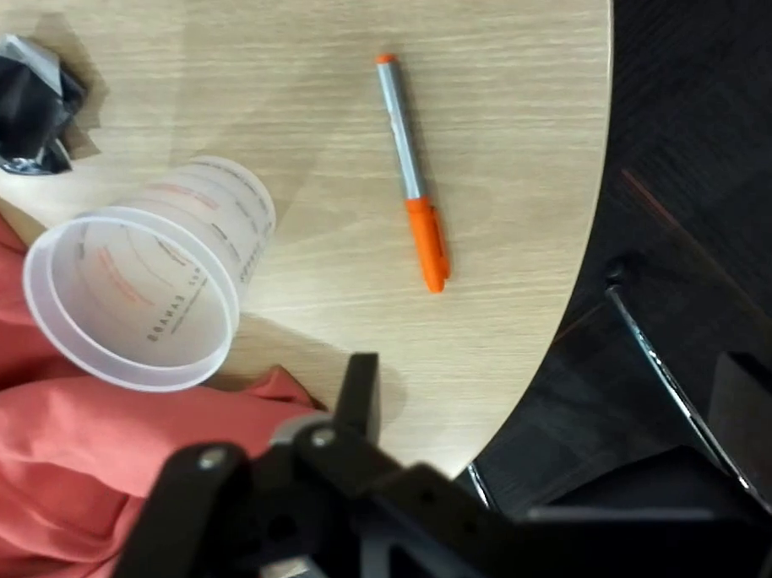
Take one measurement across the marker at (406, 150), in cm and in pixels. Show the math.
Physical size: about 13.7 cm
Edges: (383, 55), (441, 290)
Size in the image = sqrt((441 - 383)^2 + (290 - 55)^2) = 242 px
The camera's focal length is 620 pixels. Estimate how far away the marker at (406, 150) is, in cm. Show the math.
Distance from the camera = focal length * physical size / size in the image = 620 * 13.7 / 242 = 35.1 cm
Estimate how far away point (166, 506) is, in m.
0.096
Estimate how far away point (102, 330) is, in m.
0.309
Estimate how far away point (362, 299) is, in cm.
39.9
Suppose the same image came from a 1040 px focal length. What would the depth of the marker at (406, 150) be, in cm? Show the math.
Distance from the camera = focal length * physical size / size in the image = 1040 * 13.7 / 242 = 58.9 cm
